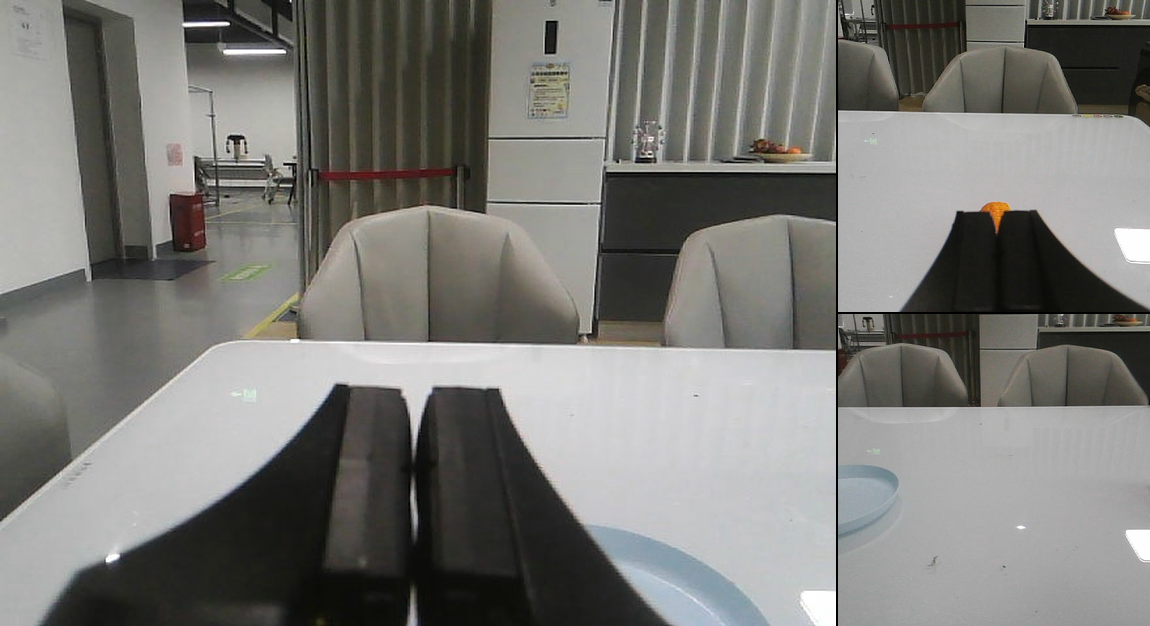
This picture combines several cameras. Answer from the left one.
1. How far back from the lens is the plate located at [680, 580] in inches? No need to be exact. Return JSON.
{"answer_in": 17}
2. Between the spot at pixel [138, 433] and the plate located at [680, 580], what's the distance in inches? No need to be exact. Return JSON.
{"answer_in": 20}
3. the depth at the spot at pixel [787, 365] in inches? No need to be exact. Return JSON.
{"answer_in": 33}
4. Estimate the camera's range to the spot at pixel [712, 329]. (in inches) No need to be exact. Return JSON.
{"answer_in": 40}
